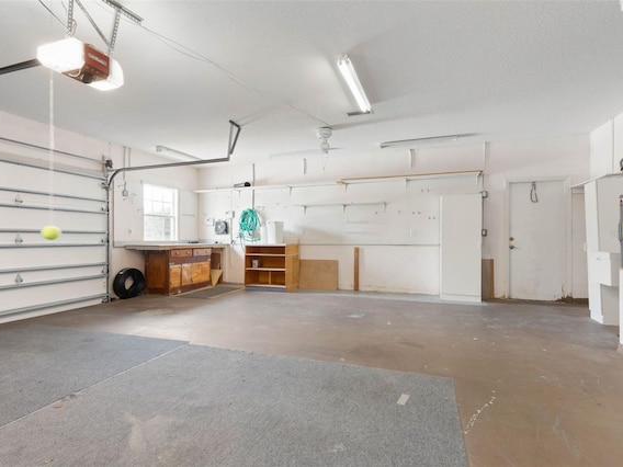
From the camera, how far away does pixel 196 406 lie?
2130mm

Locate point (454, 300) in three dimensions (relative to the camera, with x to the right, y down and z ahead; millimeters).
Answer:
(2541, 1202, 5731)

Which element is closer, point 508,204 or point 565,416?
point 565,416

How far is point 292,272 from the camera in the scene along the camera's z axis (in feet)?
22.9

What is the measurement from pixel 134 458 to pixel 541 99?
5459 millimetres

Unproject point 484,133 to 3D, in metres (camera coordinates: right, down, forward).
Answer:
(2.94, -1.72, 5.52)

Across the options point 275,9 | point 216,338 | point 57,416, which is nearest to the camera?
point 57,416

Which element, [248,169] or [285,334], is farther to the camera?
[248,169]

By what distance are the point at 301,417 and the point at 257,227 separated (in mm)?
5770

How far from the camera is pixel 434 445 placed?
178 centimetres

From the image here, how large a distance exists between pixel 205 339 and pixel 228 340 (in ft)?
0.90

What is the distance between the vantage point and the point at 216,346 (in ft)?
10.8

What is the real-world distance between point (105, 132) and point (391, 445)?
596cm

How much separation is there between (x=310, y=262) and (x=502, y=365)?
15.4 feet

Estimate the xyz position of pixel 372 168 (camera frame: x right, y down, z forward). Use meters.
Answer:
(1.29, -1.40, 6.81)

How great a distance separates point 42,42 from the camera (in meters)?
2.75

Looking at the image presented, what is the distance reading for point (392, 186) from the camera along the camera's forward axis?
21.8 ft

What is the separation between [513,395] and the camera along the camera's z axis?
2.37 meters

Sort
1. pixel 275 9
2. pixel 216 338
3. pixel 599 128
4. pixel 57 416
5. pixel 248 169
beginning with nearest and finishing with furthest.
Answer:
pixel 57 416 < pixel 275 9 < pixel 216 338 < pixel 599 128 < pixel 248 169

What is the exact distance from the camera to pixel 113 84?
2.25 metres

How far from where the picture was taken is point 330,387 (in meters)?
2.43

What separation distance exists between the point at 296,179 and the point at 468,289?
4.22m

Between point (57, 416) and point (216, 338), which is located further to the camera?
point (216, 338)
